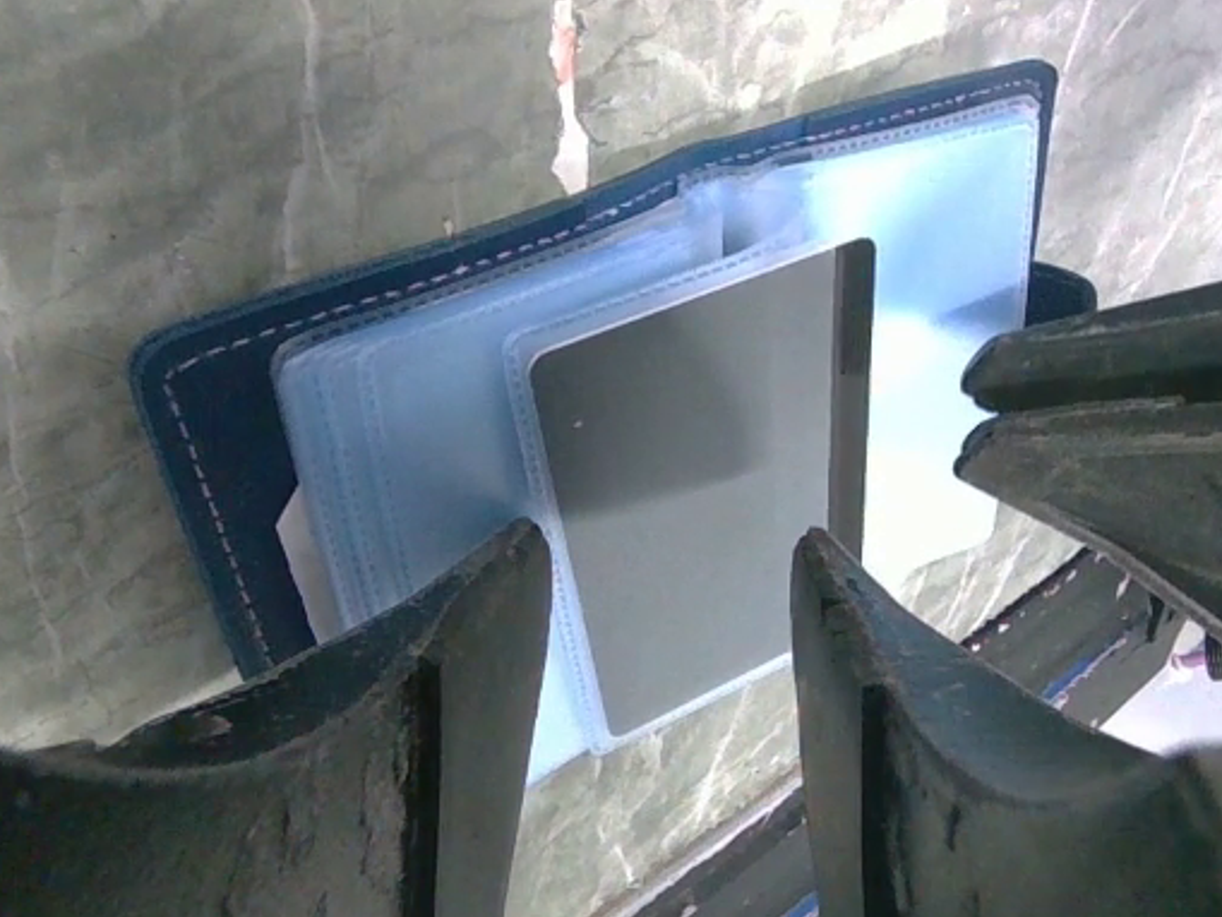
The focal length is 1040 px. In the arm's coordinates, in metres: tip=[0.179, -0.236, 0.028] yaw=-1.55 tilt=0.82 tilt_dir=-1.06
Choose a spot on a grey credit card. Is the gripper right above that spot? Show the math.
Grey credit card: pixel (702, 406)
Where the gripper would land: (622, 509)
Gap right in the picture: about 0.013 m
Gap up in the picture: about 0.014 m
Picture right, in the arm's axes = (cos(yaw), sin(yaw)) = (cos(-1.55), sin(-1.55)) = (0.021, -1.000)
Picture up, in the arm's axes = (-sin(yaw), cos(yaw)) = (1.000, 0.021)
Move = gap right * picture right + gap up * picture up = 0.013 * (0.021, -1.000) + 0.014 * (1.000, 0.021) = (0.014, -0.013) m
New position = tip + move = (0.179, -0.236) + (0.014, -0.013) = (0.193, -0.249) m
Distance to move = sqrt(0.014^2 + (-0.013)^2) = 0.019 m
Lined up (within 0.02 m)? 0.019 < 0.02, so yes
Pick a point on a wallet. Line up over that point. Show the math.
Wallet: pixel (651, 366)
Where the gripper would land: (622, 509)
Gap right in the picture: about 0.005 m
Gap up in the picture: about 0.023 m
Picture right, in the arm's axes = (cos(yaw), sin(yaw)) = (cos(-1.55), sin(-1.55)) = (0.021, -1.000)
Picture up, in the arm's axes = (-sin(yaw), cos(yaw)) = (1.000, 0.021)
Move = gap right * picture right + gap up * picture up = 0.005 * (0.021, -1.000) + 0.023 * (1.000, 0.021) = (0.023, -0.005) m
New position = tip + move = (0.179, -0.236) + (0.023, -0.005) = (0.202, -0.241) m
Distance to move = sqrt(0.023^2 + (-0.005)^2) = 0.024 m
Lined up already (within 0.02 m)? 0.024 >= 0.02, so no
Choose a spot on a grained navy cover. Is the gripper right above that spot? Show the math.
Grained navy cover: pixel (200, 363)
Where the gripper would land: (622, 509)
Gap right in the picture: about -0.050 m
Gap up in the picture: about 0.038 m
Picture right, in the arm's axes = (cos(yaw), sin(yaw)) = (cos(-1.55), sin(-1.55)) = (0.021, -1.000)
Picture up, in the arm's axes = (-sin(yaw), cos(yaw)) = (1.000, 0.021)
Move = gap right * picture right + gap up * picture up = -0.050 * (0.021, -1.000) + 0.038 * (1.000, 0.021) = (0.037, 0.051) m
New position = tip + move = (0.179, -0.236) + (0.037, 0.051) = (0.216, -0.185) m
Distance to move = sqrt(0.037^2 + 0.051^2) = 0.063 m
Lined up (within 0.02 m)? 0.063 >= 0.02, so no
